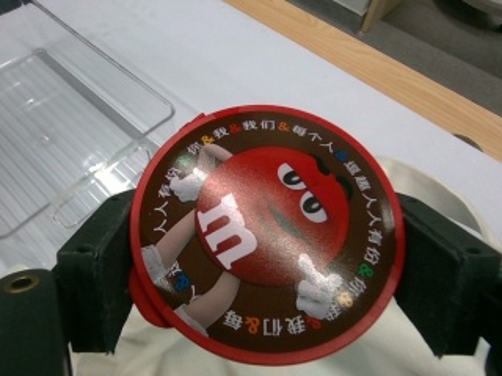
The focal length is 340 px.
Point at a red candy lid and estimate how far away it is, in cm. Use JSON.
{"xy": [267, 238], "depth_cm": 7.6}
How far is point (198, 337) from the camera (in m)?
0.070
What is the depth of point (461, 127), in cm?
40.1
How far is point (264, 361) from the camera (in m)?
0.068
